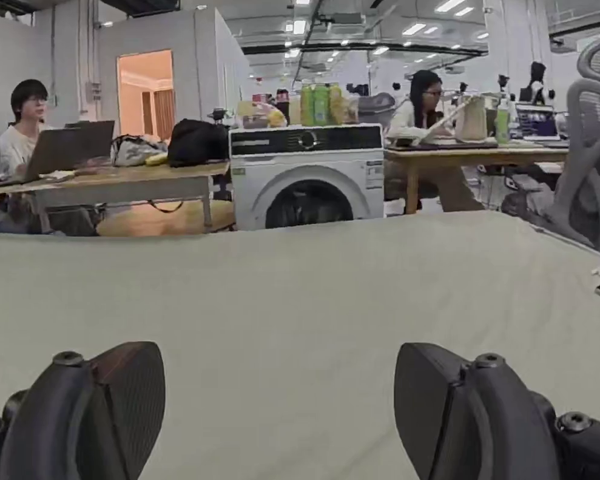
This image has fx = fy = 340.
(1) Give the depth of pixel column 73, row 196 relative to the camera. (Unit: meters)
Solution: around 1.204 meters
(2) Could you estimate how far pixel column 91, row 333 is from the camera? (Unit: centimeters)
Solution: around 46.5 centimeters
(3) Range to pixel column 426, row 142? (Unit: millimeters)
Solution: around 1316 millimeters
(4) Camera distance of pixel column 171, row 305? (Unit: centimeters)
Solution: around 56.8 centimeters
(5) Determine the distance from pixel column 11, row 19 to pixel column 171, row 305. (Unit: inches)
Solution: around 252.1 inches
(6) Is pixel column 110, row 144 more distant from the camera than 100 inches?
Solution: no
